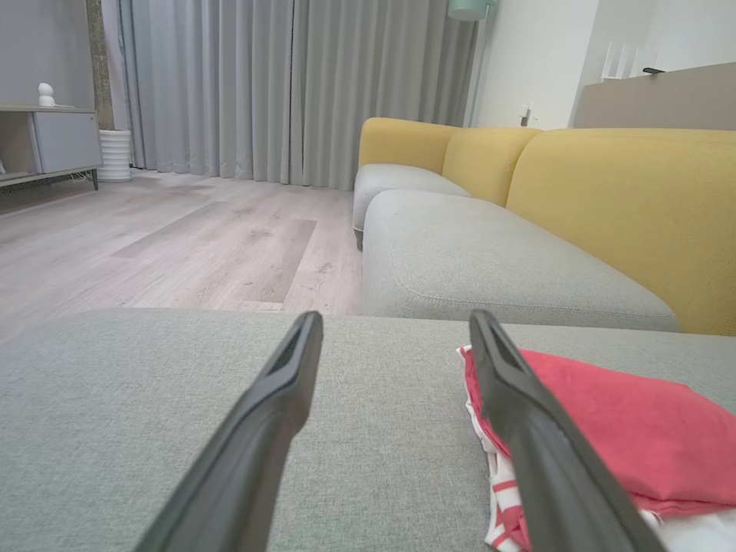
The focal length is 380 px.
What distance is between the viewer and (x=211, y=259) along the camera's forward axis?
62.58 inches

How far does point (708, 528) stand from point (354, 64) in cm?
369.6

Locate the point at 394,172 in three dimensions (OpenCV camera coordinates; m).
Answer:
(0.162, -0.620, 2.265)

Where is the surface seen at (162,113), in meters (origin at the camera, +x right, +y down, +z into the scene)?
(-1.770, -1.411, 3.377)

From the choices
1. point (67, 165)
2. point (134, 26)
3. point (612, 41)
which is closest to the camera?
point (612, 41)

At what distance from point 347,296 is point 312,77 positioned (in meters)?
2.679

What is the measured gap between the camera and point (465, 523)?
0.626 ft

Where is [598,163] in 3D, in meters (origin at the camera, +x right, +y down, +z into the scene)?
(0.657, -0.322, 1.031)

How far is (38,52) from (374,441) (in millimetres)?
3332

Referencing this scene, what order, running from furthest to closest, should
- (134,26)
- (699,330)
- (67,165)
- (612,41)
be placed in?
(134,26), (67,165), (612,41), (699,330)

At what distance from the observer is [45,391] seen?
0.273 m

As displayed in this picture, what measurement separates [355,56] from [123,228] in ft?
7.954

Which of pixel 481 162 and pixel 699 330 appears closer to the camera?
pixel 699 330

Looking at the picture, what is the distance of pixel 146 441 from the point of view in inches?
9.21

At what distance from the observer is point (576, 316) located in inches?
24.13

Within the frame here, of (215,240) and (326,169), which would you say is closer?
(215,240)

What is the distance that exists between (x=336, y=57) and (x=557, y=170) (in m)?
2.687

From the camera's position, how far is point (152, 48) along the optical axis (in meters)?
3.216

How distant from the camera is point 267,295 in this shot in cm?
131.8

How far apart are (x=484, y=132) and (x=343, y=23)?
192.0 centimetres

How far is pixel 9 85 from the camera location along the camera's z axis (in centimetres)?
221.3

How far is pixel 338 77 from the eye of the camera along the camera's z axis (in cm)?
333.0

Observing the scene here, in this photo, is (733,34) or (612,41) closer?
(733,34)
